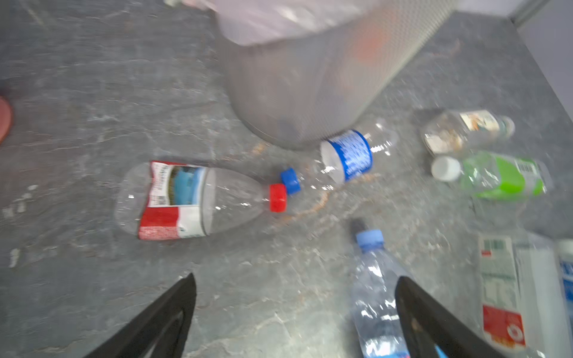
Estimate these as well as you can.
The way the white cap at <446, 166> must go, vertically in the frame, to land at the grey bin at <303, 85> is up.
Pushing the grey bin at <303, 85> to the white cap at <446, 166> moves it, in depth from the camera, farther
On the horizontal axis of the image, the gripper is positioned relative to the grey bin at <303, 85> on the left.
In the photo, the grey bin at <303, 85> appears, relative to the white cap at <446, 166>, more to the left.
